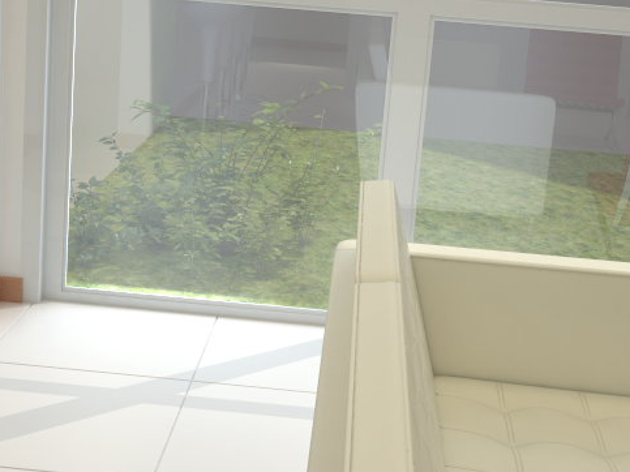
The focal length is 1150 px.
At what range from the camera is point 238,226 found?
4326mm

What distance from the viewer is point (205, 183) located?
14.1ft

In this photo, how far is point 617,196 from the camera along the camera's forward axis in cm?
422

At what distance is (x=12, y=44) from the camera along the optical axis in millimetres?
4122

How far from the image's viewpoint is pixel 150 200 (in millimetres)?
4317

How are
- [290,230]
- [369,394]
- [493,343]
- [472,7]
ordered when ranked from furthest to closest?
[290,230] > [472,7] > [493,343] > [369,394]

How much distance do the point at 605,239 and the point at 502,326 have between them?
5.35 feet

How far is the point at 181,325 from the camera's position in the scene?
4.28 metres

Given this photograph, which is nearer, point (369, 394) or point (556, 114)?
point (369, 394)

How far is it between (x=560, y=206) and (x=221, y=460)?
168 centimetres

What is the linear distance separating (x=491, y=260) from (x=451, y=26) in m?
1.57

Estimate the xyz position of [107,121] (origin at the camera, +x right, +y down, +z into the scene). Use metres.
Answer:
(-0.77, -0.42, 4.25)

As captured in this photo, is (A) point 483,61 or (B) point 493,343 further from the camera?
(A) point 483,61

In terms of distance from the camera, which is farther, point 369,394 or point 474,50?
point 474,50

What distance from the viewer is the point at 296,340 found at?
166 inches

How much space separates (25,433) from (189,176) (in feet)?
4.22

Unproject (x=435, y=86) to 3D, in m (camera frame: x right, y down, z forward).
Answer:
(0.43, -0.54, 4.15)

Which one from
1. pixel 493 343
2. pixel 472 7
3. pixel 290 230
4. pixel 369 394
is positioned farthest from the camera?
pixel 290 230

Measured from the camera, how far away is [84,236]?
4.37m

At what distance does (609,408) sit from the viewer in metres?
2.73

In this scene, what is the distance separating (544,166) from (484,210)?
0.27 m

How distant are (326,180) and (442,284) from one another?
1.57 metres

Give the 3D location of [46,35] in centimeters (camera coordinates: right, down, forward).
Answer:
(-97, -72, 411)
